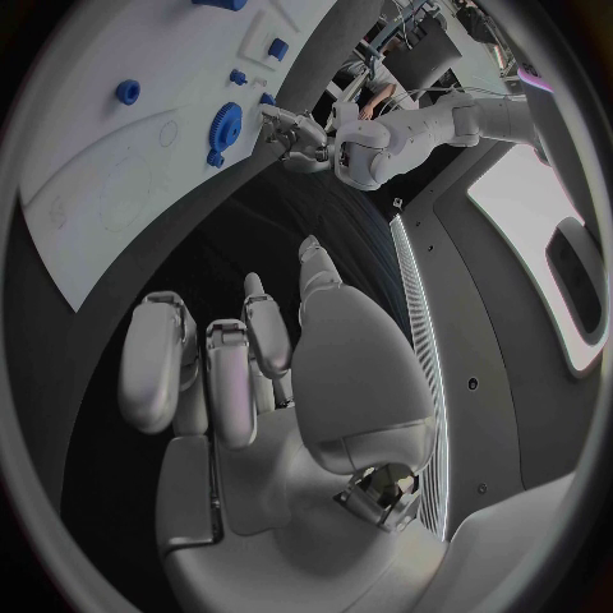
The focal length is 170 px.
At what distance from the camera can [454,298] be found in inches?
51.38

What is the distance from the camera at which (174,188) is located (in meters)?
0.164

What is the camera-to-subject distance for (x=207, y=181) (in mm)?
248

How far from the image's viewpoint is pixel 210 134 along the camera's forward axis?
0.531 ft

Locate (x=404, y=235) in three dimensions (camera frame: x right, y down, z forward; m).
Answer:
(1.609, -0.883, 2.343)

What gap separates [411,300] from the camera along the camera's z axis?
5.769ft

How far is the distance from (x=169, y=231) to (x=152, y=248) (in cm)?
3.7

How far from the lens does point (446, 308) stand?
4.425 feet

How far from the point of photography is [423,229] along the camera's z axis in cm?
205.3

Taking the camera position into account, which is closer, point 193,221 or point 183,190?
point 183,190

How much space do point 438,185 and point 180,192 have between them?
10.832 feet

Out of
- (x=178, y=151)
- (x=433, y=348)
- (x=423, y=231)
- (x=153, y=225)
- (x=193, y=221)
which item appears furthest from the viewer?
(x=423, y=231)

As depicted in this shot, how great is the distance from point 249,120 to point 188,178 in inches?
5.61

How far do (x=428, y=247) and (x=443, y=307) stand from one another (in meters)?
0.824

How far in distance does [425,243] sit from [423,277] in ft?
1.581

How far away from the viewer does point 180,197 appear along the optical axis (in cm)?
18.8

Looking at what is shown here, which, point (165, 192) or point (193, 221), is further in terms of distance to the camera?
point (193, 221)

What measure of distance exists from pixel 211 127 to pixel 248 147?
0.159 metres

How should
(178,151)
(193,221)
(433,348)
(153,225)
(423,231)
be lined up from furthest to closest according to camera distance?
(423,231) → (433,348) → (193,221) → (153,225) → (178,151)

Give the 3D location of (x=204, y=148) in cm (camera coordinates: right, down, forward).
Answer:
(-13.0, -17.0, 17.4)

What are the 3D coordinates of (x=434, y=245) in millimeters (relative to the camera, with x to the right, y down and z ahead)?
(1691, -611, 1756)

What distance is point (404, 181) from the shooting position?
7.717ft
